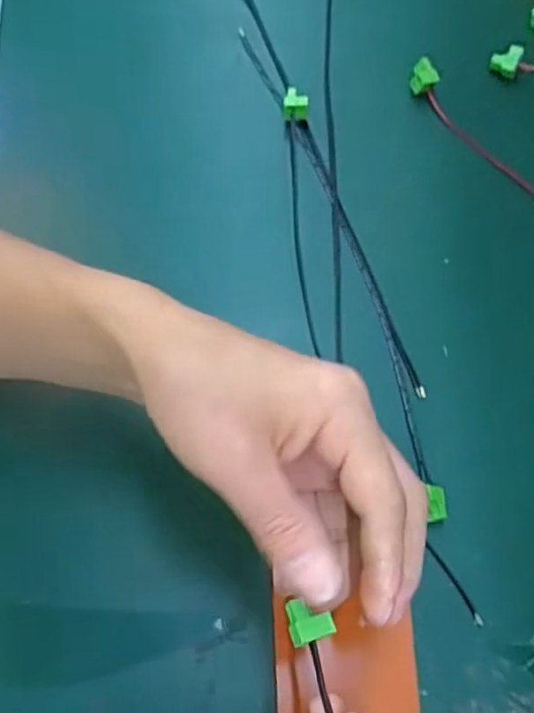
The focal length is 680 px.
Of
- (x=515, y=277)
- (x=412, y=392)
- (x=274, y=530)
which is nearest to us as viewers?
(x=274, y=530)

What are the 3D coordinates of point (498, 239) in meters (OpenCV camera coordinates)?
(0.148, -0.067, 0.454)

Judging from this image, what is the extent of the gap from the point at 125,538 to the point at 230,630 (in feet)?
0.25

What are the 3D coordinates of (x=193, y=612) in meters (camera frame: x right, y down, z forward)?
(-0.038, 0.136, 0.339)

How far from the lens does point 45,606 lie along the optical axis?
33.7 cm

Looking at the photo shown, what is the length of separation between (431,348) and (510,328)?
0.05 meters

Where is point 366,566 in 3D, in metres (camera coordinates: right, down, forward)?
(0.039, 0.083, 0.253)

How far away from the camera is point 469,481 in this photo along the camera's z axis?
1.250 feet

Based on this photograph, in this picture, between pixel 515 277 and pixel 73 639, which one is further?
pixel 515 277

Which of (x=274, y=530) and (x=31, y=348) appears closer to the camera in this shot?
(x=274, y=530)

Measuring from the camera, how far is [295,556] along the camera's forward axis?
0.797 ft

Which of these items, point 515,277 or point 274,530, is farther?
point 515,277

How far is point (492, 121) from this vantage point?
0.53m

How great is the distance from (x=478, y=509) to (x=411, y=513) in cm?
11.7

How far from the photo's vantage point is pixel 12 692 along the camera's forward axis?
1.043 feet

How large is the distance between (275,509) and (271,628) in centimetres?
11.8

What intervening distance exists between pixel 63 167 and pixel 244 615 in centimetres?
71.6

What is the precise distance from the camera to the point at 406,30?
1.840ft

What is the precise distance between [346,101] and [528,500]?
322mm

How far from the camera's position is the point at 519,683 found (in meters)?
0.33

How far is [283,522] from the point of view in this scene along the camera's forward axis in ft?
0.81

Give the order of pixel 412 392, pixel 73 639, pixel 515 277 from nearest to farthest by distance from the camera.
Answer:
pixel 73 639 → pixel 412 392 → pixel 515 277

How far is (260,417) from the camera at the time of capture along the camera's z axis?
258 mm
